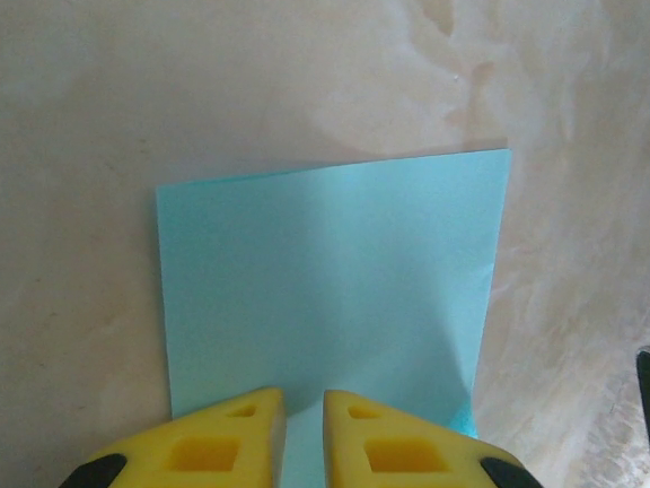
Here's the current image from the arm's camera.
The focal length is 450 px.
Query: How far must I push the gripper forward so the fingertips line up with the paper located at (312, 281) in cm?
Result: about 0.9 centimetres
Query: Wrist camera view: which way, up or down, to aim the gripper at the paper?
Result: up
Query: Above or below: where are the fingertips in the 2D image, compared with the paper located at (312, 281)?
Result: below
